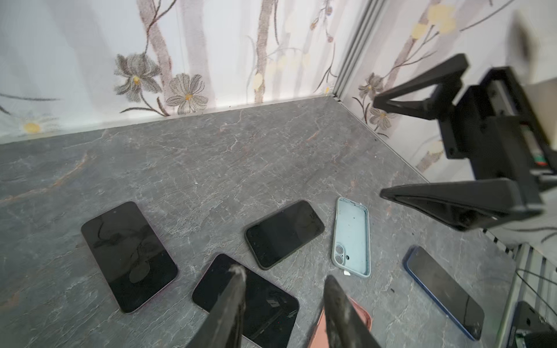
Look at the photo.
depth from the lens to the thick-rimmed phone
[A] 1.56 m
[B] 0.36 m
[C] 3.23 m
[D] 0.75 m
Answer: B
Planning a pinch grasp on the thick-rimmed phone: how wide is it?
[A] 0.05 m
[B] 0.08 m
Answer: B
